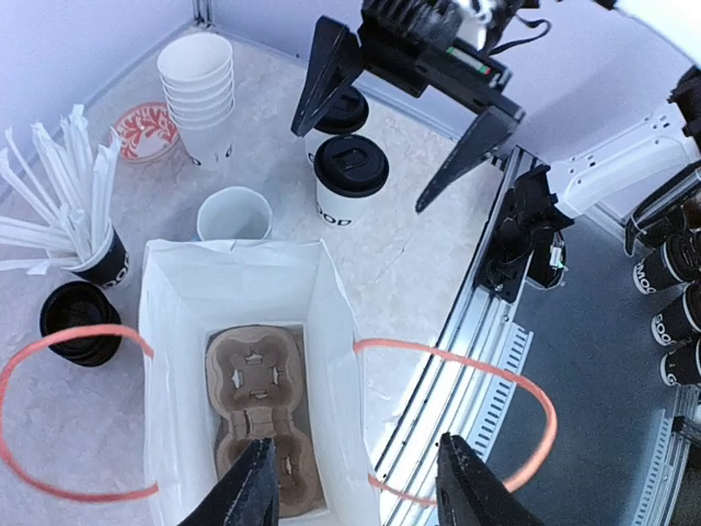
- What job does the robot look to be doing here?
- It looks to be packing takeaway drinks into a paper bag.
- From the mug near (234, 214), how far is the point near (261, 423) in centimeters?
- 23.8 cm.
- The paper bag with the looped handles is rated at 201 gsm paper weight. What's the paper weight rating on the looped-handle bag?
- 201 gsm
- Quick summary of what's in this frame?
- A white paper bag with orange-pink handles stands open with a brown molded cup holder inside, surrounded by paper cups, black lids and wrapped straws on a counter, with black robot grippers in view.
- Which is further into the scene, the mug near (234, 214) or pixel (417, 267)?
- Pixel (417, 267).
